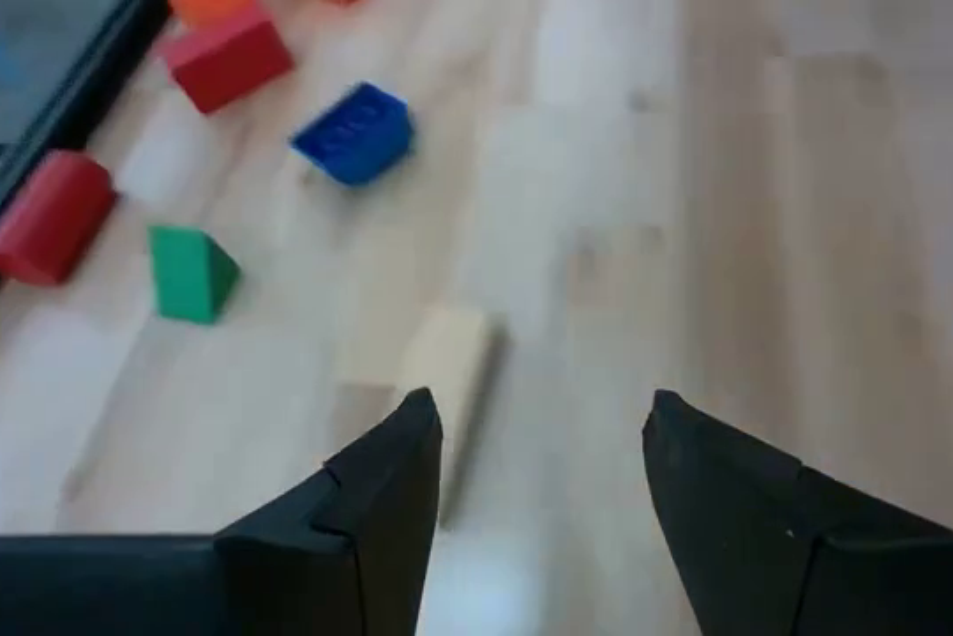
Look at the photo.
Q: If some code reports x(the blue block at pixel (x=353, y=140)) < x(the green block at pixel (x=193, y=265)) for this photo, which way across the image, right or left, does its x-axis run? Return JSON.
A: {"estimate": "left"}
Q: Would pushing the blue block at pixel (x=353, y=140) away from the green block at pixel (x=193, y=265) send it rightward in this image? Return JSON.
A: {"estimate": "yes"}
